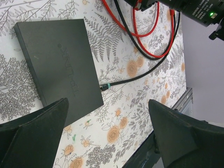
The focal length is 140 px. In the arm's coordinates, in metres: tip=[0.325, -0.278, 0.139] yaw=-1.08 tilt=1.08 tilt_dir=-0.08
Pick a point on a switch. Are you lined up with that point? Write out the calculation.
Switch: pixel (60, 59)
Where the gripper would land, going straight down: (67, 95)
Offset right in the image ~ -0.012 m
Offset up in the image ~ 0.054 m
Image right, in the arm's axes = (cos(yaw), sin(yaw)) = (cos(-1.08), sin(-1.08)) = (0.471, -0.882)
Image up, in the arm's axes = (-sin(yaw), cos(yaw)) = (0.882, 0.471)
Move = offset right * image right + offset up * image up = -0.012 * (0.471, -0.882) + 0.054 * (0.882, 0.471) = (0.042, 0.036) m
Goal = tip + move = (0.325, -0.278) + (0.042, 0.036) = (0.367, -0.242) m
Distance to move = sqrt(0.042**2 + 0.036**2) = 0.055 m
Lined up (within 0.02 m)? 0.055 >= 0.02, so no
